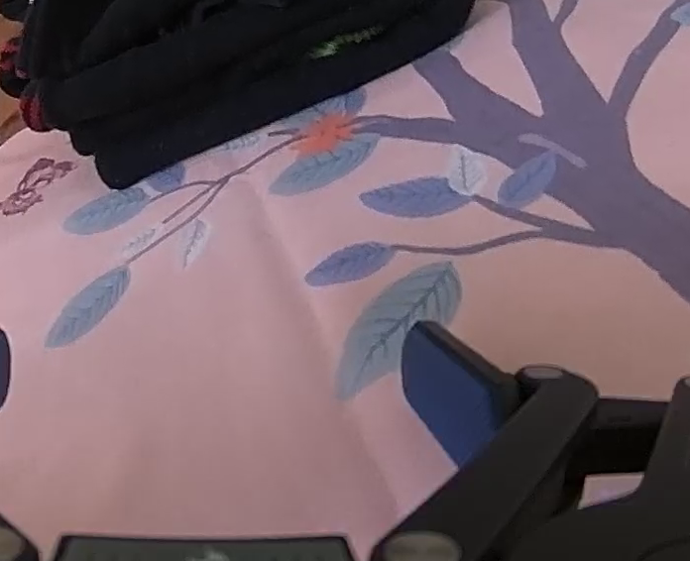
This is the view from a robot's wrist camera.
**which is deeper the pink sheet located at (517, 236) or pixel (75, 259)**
It would be pixel (75, 259).

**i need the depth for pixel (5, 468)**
It's about 20cm away.

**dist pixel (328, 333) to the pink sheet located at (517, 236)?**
About 6cm, straight-line.

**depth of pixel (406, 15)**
I'd estimate 28cm.

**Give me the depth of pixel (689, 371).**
I'd say 14cm.

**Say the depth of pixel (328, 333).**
Close to 20cm.

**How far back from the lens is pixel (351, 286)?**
Estimated at 21cm.

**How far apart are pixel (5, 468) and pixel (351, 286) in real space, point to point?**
12cm or so.

